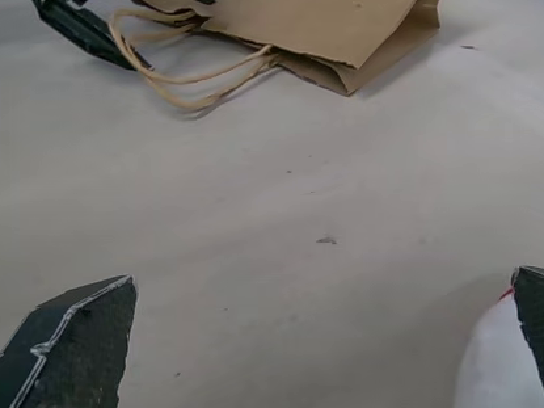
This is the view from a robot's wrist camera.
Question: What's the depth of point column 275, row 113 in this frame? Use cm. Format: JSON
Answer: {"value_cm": 30.0}

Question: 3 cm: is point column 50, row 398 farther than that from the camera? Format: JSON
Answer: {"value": true}

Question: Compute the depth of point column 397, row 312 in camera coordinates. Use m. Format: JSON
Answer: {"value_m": 0.194}

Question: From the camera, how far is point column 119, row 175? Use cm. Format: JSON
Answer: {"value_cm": 25.5}

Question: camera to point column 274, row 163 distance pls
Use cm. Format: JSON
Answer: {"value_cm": 26.4}

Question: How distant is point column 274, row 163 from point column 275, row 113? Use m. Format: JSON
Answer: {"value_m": 0.047}

